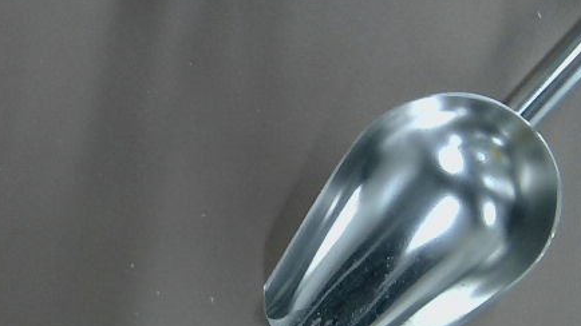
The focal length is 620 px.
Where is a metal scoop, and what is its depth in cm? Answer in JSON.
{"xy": [437, 209], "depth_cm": 29.0}
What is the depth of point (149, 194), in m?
0.311
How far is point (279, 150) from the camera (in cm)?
31.4
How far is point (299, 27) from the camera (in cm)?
31.6
